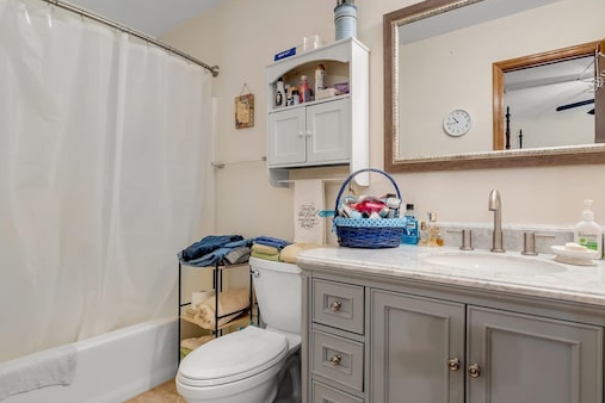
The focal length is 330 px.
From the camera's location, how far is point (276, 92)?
73.7 inches

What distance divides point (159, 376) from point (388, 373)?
155 cm

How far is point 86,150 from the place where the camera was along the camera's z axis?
69.3 inches

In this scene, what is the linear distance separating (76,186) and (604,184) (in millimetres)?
2254

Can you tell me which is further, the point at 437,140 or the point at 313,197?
the point at 313,197

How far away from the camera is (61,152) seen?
5.50ft

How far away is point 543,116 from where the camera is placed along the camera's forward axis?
1.17 meters

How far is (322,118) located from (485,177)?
79 centimetres

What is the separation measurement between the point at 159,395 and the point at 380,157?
1.73 metres

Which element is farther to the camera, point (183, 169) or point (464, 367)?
point (183, 169)

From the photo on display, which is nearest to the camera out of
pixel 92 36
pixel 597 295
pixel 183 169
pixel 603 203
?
pixel 597 295

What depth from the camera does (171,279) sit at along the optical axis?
2080mm

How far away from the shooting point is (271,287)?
62.4 inches

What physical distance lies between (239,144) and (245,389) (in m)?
1.53

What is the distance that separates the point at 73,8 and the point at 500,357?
2222 mm

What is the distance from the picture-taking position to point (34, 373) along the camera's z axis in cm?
150

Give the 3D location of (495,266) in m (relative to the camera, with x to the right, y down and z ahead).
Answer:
(0.70, 0.23, 1.13)

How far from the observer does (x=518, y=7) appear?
1.22 meters

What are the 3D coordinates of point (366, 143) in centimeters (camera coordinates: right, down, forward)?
(32, -29, 161)

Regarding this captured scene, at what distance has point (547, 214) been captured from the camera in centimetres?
115

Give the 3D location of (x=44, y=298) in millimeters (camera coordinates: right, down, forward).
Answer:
(-1190, 454, 1619)

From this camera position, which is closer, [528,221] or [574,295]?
[574,295]

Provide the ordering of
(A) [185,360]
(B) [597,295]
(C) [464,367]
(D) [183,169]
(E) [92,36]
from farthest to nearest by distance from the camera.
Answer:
(D) [183,169], (E) [92,36], (A) [185,360], (C) [464,367], (B) [597,295]
